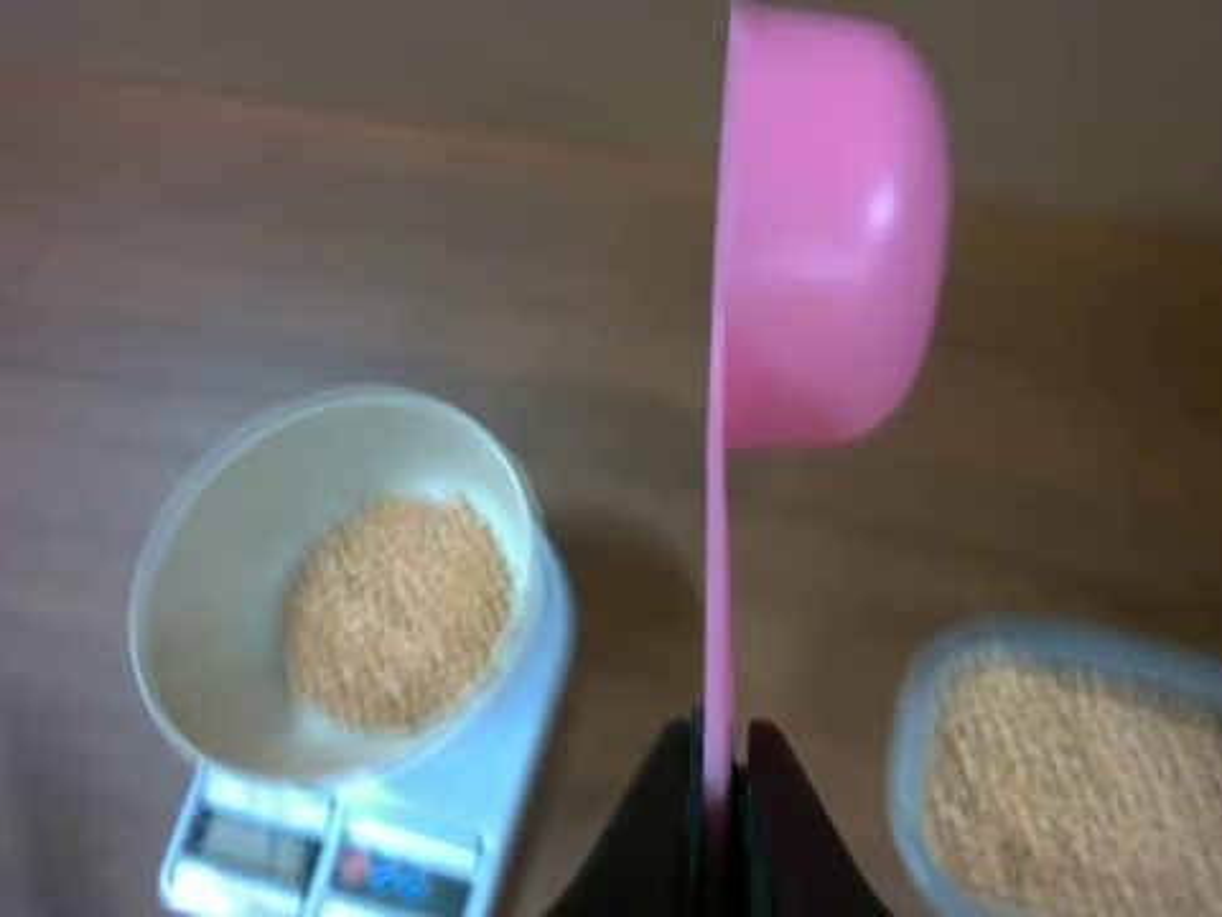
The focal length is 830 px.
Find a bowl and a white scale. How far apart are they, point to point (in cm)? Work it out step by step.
Bowl: pixel (342, 447), depth: about 38.5 cm
White scale: pixel (378, 849), depth: about 36.9 cm
Gap across the image: about 18.3 cm
Depth gap = 38.5 - 36.9 = 1.6 cm
Distance = sqrt(gap across the image^2 + depth gap^2) = sqrt(18.3^2 + 1.6^2) = 18.4 cm
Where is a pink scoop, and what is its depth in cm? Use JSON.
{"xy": [836, 169], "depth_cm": 11.2}
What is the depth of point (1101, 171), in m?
0.48
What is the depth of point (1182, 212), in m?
0.50
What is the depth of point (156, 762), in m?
0.41
